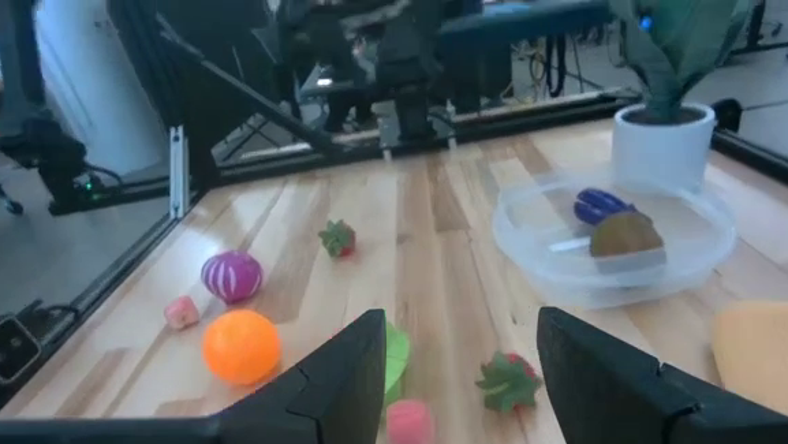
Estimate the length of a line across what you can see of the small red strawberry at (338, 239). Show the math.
True size ≈ 3.7 cm
Endpoints: (326, 227), (351, 252)
Size in pixels = sqrt((351 - 326)^2 + (252 - 227)^2) = 35 px
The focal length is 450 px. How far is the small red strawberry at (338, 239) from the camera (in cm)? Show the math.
Distance = focal length * true size / size in pixels = 450 * 3.7 / 35 = 47.6 cm
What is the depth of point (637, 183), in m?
0.428
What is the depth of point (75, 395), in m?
0.348
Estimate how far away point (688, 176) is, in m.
0.459
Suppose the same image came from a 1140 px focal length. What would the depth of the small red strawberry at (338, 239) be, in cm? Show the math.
Distance = focal length * true size / size in pixels = 1140 * 3.7 / 35 = 120.5 cm
